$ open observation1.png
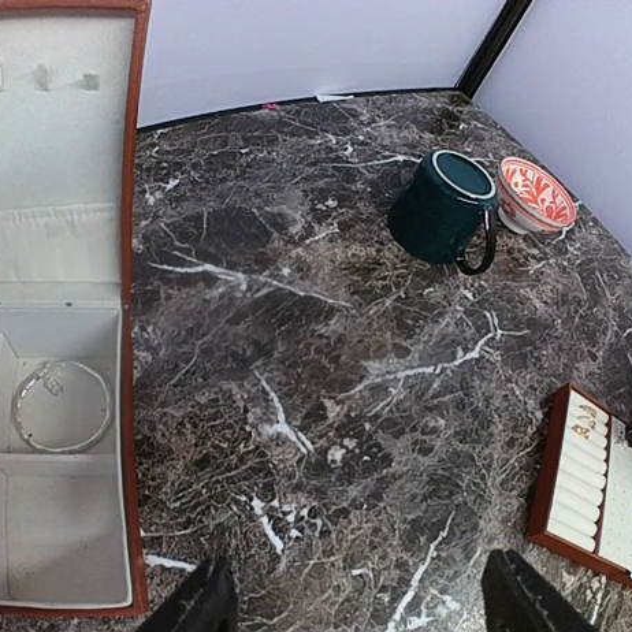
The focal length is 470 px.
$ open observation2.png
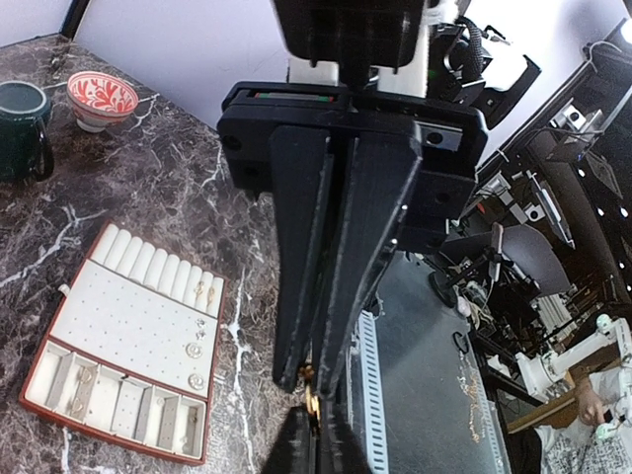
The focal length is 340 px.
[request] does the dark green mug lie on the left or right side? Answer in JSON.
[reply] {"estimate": "left"}
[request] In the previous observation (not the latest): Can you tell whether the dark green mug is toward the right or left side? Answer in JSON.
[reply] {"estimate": "right"}
